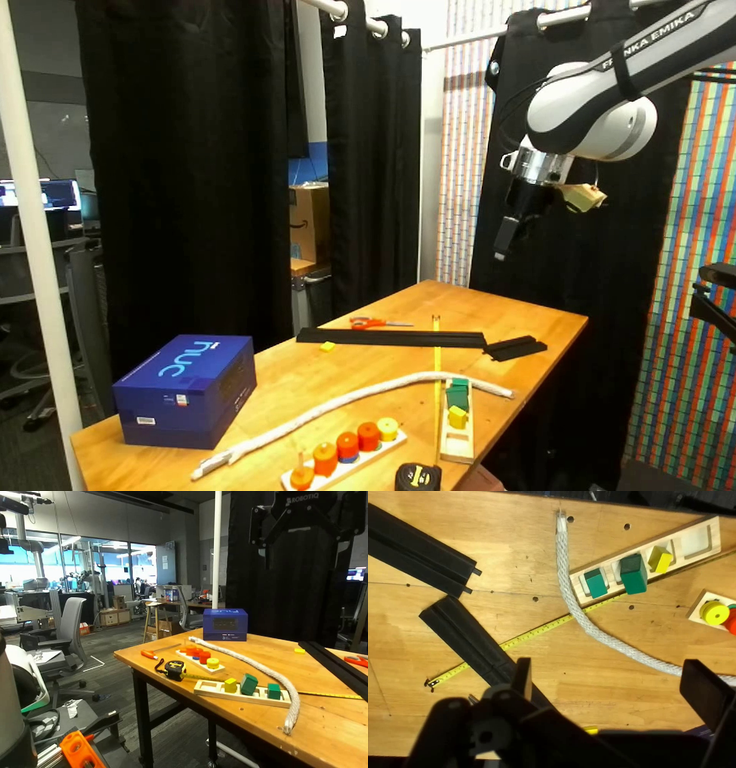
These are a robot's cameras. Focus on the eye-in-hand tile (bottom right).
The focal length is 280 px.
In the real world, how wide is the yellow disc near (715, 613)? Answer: Approximately 4.5 centimetres
